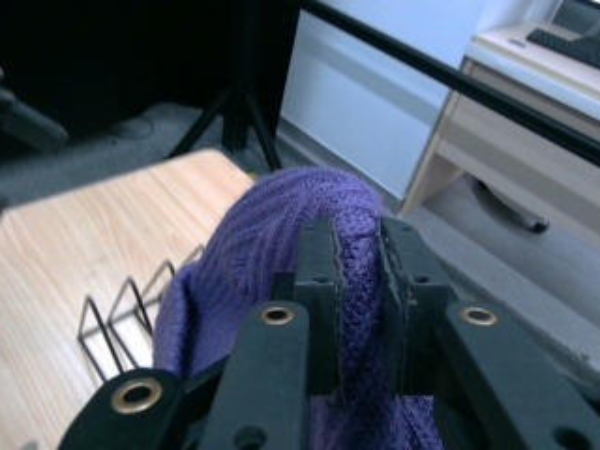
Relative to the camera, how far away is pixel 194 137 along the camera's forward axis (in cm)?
157.6

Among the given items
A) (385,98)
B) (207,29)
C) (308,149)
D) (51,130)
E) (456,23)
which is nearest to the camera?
(51,130)

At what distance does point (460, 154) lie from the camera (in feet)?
4.57

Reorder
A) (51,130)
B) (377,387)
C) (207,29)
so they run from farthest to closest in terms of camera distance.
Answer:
1. (207,29)
2. (51,130)
3. (377,387)

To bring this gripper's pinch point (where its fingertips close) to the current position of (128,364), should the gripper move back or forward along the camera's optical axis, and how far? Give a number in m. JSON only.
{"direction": "forward", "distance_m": 0.335}

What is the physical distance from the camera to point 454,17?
1.20 metres

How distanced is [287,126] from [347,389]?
190.0cm

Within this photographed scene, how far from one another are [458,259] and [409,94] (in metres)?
0.64

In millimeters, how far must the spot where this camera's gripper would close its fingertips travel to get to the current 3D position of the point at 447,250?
1548

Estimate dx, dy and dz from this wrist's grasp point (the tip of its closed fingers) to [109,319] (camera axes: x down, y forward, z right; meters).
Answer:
(0.102, 0.369, -0.235)

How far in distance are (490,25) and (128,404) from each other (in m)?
1.47

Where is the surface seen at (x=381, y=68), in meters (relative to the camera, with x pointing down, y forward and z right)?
(-0.565, 1.453, 0.295)

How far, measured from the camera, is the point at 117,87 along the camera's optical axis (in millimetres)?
1595

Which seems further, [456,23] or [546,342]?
[546,342]

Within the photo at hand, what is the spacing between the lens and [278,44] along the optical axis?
4.683ft

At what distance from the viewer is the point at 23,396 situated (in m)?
0.41

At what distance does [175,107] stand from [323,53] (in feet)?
2.56

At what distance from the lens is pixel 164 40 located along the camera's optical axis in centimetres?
160.1

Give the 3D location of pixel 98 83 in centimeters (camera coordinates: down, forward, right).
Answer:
(-52.3, 153.1, -74.2)

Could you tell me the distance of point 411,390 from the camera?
0.08 m

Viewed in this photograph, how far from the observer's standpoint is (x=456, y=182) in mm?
1913

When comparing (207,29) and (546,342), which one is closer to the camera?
(546,342)

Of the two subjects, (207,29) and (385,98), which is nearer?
(385,98)

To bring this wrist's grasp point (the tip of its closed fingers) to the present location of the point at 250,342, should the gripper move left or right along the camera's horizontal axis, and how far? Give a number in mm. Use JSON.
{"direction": "left", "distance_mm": 22}

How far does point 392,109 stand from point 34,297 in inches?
51.16

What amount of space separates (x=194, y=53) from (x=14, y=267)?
1.44 meters

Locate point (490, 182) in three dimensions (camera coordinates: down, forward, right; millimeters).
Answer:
(-143, 1350, 647)
